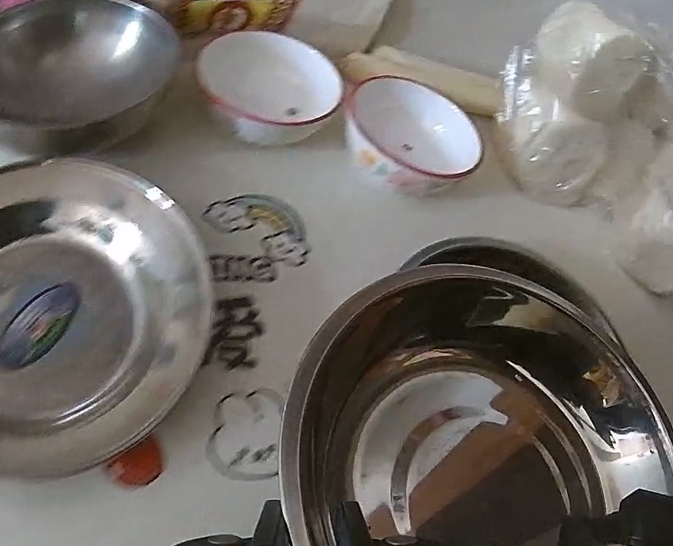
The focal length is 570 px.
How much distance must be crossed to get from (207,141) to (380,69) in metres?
0.139

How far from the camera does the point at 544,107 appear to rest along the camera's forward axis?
354 mm

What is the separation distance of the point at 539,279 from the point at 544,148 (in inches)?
4.14

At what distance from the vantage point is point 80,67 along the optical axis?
30.3 cm

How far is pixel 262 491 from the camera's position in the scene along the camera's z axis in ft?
0.769

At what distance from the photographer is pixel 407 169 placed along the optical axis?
0.323 metres

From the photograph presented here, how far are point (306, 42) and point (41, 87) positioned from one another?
18.1 cm

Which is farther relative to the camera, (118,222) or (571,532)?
(118,222)

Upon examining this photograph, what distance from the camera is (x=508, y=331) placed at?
0.215 m

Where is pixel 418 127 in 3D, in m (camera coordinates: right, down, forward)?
(0.055, -0.100, 0.379)

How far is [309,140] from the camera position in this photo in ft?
1.188

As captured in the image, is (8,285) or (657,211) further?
(657,211)

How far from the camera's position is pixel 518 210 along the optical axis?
1.290 feet

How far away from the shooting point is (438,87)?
407 mm

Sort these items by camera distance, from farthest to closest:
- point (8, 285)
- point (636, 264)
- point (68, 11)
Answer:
point (636, 264) > point (68, 11) > point (8, 285)

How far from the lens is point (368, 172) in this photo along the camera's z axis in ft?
1.134

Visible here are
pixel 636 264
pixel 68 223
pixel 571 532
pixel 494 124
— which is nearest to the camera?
pixel 571 532

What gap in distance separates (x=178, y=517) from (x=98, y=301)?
110mm

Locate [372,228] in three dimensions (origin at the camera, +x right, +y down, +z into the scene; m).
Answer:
(0.021, -0.026, 0.338)

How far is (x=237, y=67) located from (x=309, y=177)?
0.088m

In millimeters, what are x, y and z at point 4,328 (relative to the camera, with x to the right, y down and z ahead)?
(-155, 20, 237)

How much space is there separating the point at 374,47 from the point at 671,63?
0.209 metres

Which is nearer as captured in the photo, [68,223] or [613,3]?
[68,223]
